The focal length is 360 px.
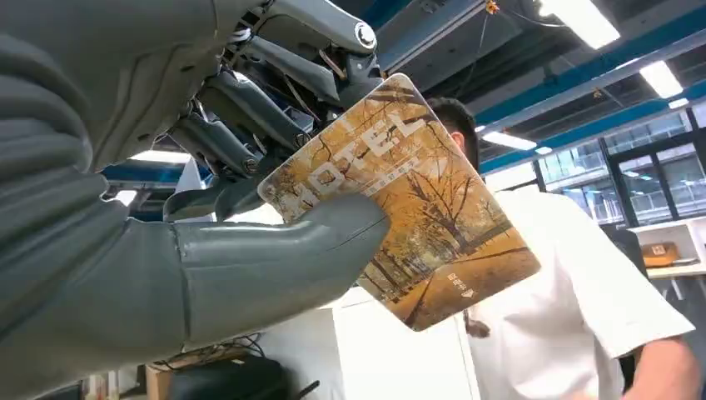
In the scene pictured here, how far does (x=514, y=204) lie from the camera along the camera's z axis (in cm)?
72.9

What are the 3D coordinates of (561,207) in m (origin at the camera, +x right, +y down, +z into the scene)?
(0.382, 0.004, 0.680)

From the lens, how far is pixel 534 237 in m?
0.678

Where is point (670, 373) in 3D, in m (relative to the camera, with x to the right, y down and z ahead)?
(0.430, 0.233, 0.494)

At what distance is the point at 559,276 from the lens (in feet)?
2.119

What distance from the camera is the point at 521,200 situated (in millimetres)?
728

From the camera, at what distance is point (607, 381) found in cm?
62.6

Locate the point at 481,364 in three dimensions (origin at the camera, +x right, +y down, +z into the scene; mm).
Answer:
(240, 316, 711)

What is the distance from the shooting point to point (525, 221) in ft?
2.288

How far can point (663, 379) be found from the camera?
49.4 cm

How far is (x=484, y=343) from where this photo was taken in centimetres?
70.8

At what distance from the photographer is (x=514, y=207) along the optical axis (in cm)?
72.5
